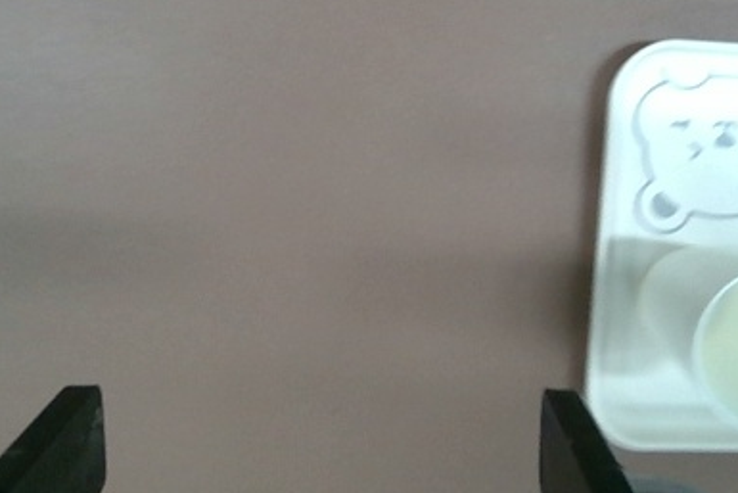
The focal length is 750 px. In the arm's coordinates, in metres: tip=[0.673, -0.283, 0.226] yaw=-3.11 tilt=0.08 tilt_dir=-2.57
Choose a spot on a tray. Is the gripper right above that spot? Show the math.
Tray: pixel (650, 294)
Going straight down, the gripper lands at: (320, 245)
Gap right in the image ≈ 0.171 m
Gap up in the image ≈ -0.027 m
Image right, in the arm's axes = (cos(yaw), sin(yaw)) = (cos(-3.11), sin(-3.11)) = (-1.000, -0.032)
Image up, in the arm's axes = (-sin(yaw), cos(yaw)) = (0.032, -1.000)
Move = gap right · image right + gap up · image up = 0.171 · (-1.000, -0.032) + (-0.027) · (0.032, -1.000) = (-0.172, 0.022) m
Goal = tip + move = (0.673, -0.283) + (-0.172, 0.022) = (0.501, -0.261) m
Distance to move = √((-0.172)² + 0.022²) = 0.173 m
Lined up (within 0.02 m)? 0.173 ≥ 0.02, so no
